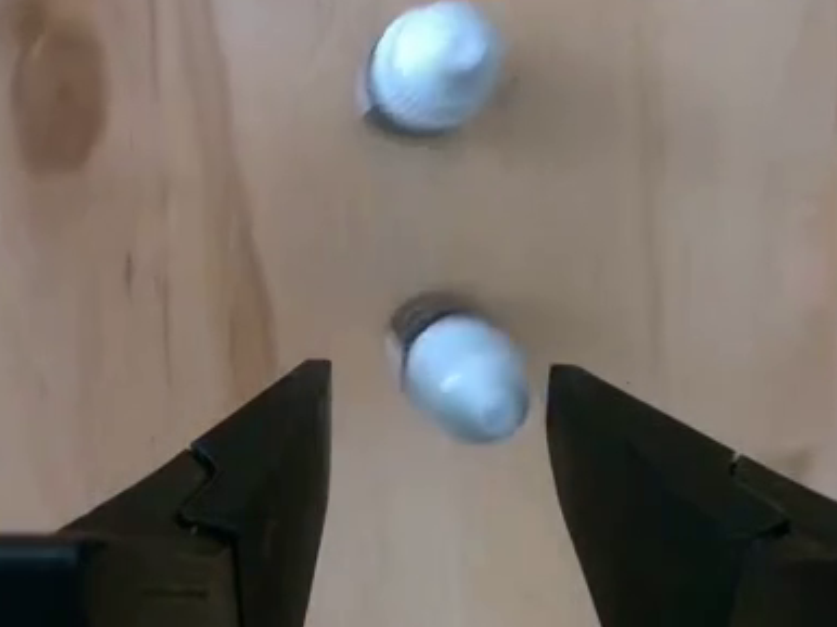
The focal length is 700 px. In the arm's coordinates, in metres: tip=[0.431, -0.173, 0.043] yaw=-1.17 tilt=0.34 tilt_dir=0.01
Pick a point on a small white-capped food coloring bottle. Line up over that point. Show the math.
Small white-capped food coloring bottle: at (460, 369)
Where the gripper would land: (454, 399)
Offset right in the image ≈ -0.001 m
Offset up in the image ≈ 0.006 m
Image right, in the arm's axes = (cos(yaw), sin(yaw)) = (cos(-1.17), sin(-1.17)) = (0.390, -0.921)
Image up, in the arm's axes = (-sin(yaw), cos(yaw)) = (0.921, 0.390)
Move = offset right × image right + offset up × image up = -0.001 × (0.390, -0.921) + 0.006 × (0.921, 0.390) = (0.005, 0.003) m
New position = tip + move = (0.431, -0.173) + (0.005, 0.003) = (0.436, -0.170) m
Distance to move = √(0.005² + 0.003²) = 0.006 m
Lined up before moving (within 0.02 m)? 0.006 < 0.02, so yes
